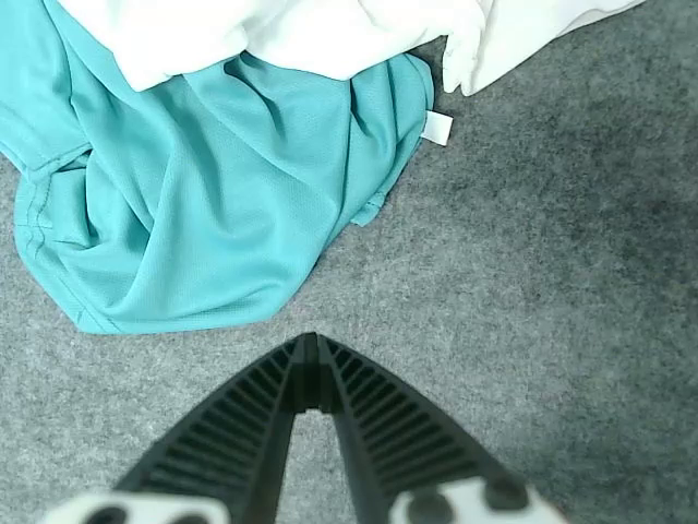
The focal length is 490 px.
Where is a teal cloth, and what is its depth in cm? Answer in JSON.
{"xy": [180, 204], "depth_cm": 22.1}
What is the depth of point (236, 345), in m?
0.25
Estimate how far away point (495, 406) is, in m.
0.24
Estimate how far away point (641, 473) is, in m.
0.24
